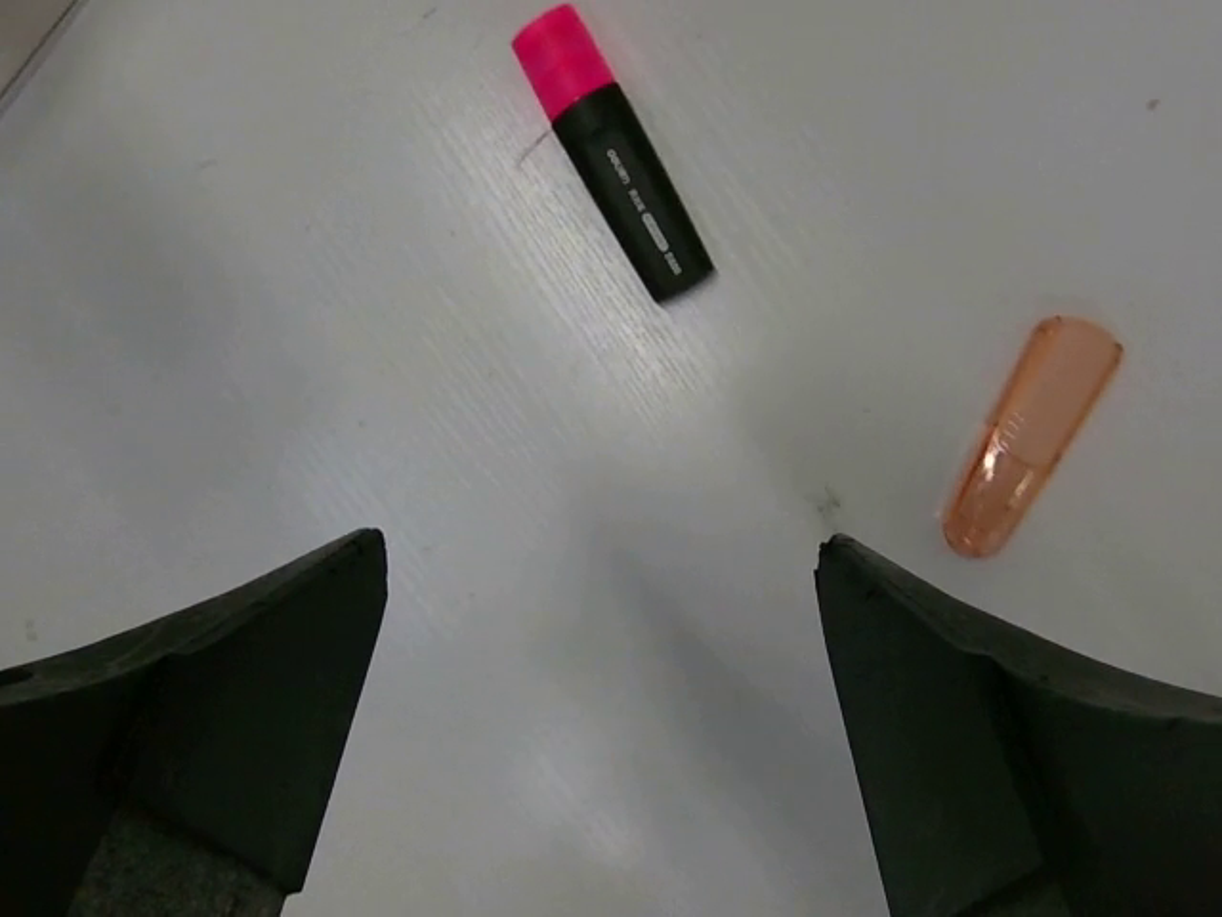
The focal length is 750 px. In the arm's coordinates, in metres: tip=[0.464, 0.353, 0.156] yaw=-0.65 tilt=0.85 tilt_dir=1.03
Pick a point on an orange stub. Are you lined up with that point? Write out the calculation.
Orange stub: pixel (1062, 373)
Where the gripper would land, going straight down: (659, 494)
Offset right in the picture: about 0.134 m
Offset up in the picture: about 0.042 m
Picture right, in the arm's axes = (cos(yaw), sin(yaw)) = (cos(-0.65), sin(-0.65)) = (0.796, -0.605)
Picture up, in the arm's axes = (-sin(yaw), cos(yaw)) = (0.605, 0.796)
Move = offset right * picture right + offset up * picture up = 0.134 * (0.796, -0.605) + 0.042 * (0.605, 0.796) = (0.132, -0.048) m
Target = tip + move = (0.464, 0.353) + (0.132, -0.048) = (0.596, 0.305) m
Length of the move = sqrt(0.132^2 + (-0.048)^2) = 0.140 m
Lined up (within 0.02 m)? 0.140 >= 0.02, so no
